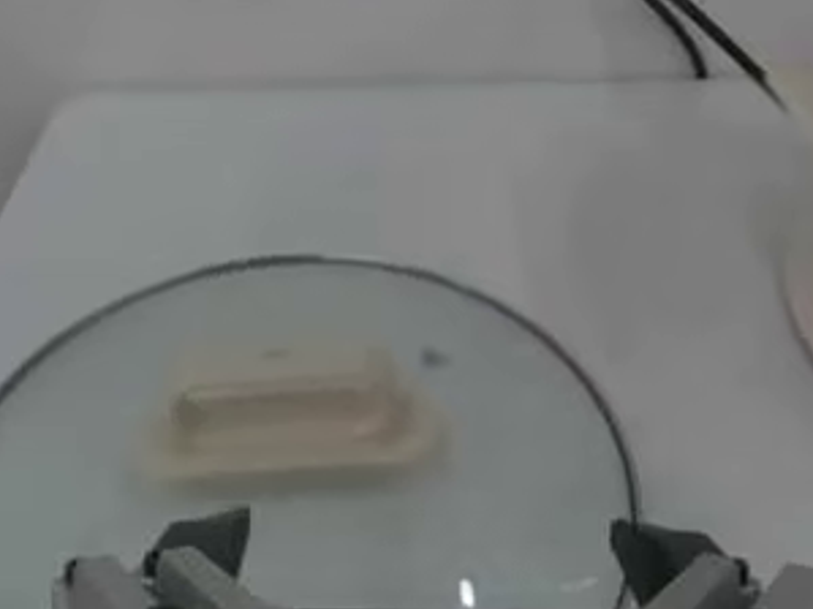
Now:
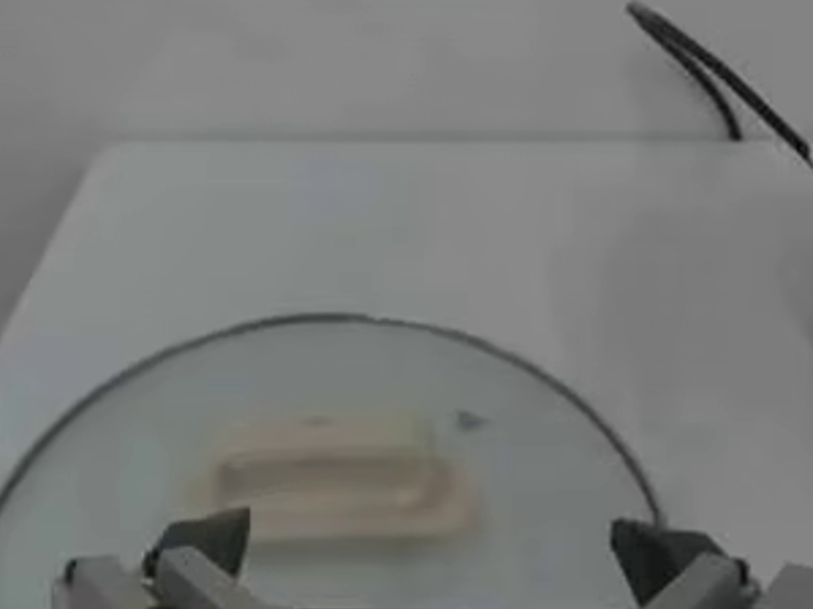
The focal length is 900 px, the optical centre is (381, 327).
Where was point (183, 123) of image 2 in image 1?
[141, 71]
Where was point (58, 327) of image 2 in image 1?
[17, 277]
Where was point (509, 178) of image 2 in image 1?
[473, 119]
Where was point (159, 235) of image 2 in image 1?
[118, 183]
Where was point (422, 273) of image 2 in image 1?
[386, 214]
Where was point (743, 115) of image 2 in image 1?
[708, 51]
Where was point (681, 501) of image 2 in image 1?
[646, 433]
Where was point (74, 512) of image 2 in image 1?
[37, 457]
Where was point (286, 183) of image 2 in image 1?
[248, 129]
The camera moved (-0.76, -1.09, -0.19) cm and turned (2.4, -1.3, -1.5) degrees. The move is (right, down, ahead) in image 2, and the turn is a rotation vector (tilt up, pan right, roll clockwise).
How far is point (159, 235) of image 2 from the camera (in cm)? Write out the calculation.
In image 1: (118, 183)
Lens distortion: small
Without the rotation = (118, 183) rotated by (-2.4, 1.3, 1.5) degrees = (145, 216)
Parallax in y = 216 - 235 = -19 px
Pixels from centre = 216 - 327 = -111 px
Depth = (focal length * move down - pixels from centre * move ahead) / parallax = (900 * (-1.09) - (-111) * (-0.19)) / (-19) = (-981 - 21.09) / (-19) = -1002.09 / (-19) = 52.7 cm
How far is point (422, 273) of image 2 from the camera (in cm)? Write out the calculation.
In image 1: (386, 214)
Lens distortion: small
Without the rotation = (386, 214) rotated by (-2.4, 1.3, 1.5) degrees = (409, 253)
Parallax in y = 253 - 273 = -20 px
Pixels from centre = 253 - 327 = -74 px
Depth = (focal length * move down - pixels from centre * move ahead) / parallax = (900 * (-1.09) - (-74) * (-0.19)) / (-20) = (-981 - 14.06) / (-20) = -995.06 / (-20) = 49.8 cm
